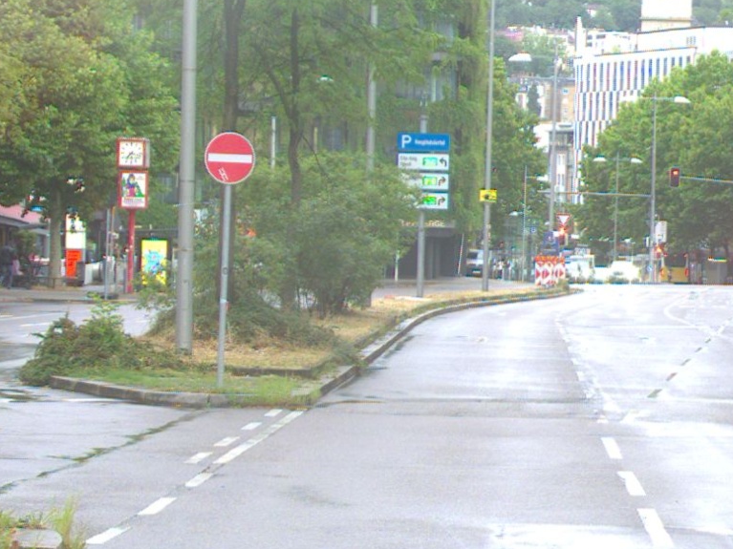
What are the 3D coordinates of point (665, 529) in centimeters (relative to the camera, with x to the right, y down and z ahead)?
(180, 153, 1968)

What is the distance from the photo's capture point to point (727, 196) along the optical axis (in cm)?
4193

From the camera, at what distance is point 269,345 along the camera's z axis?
150 ft

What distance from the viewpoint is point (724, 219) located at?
42.0 m

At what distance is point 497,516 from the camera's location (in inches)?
821

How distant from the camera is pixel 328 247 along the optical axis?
55.6 meters

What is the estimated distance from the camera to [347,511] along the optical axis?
21082mm

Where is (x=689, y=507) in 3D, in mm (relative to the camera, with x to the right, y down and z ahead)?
(2136, 1535, 21604)

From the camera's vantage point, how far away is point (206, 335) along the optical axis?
48.2 metres

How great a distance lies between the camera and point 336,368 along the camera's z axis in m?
42.7

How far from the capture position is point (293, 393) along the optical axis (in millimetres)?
37641

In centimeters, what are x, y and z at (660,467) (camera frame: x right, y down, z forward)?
(238, 155, 2642)
